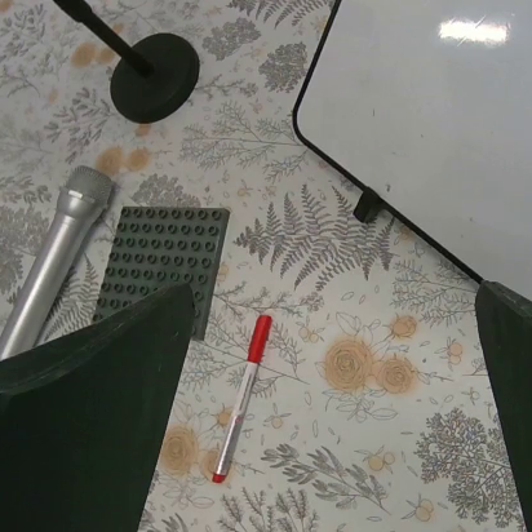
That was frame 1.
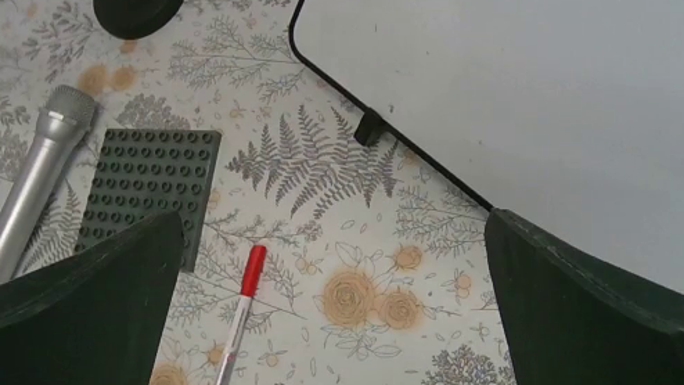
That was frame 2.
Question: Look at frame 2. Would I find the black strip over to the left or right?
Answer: Right

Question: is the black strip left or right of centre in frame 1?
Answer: Right

